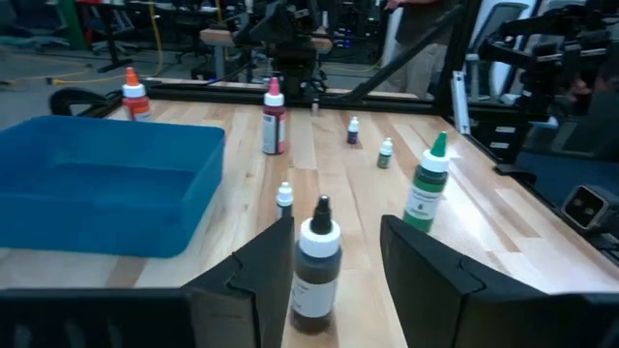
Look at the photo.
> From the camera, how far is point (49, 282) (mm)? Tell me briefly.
From where the picture was taken, point (49, 282) is about 269mm away.
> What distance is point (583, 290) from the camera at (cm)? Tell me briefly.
In camera coordinates, point (583, 290) has a depth of 31.6cm.
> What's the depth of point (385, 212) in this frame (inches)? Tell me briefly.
Point (385, 212) is at a depth of 15.8in.
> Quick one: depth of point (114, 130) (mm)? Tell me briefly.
Relative to the camera, point (114, 130) sits at a depth of 415mm.
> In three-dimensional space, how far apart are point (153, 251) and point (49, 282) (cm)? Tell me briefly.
Point (153, 251) and point (49, 282) sit about 8.6cm from each other.
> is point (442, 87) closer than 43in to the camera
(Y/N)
Y
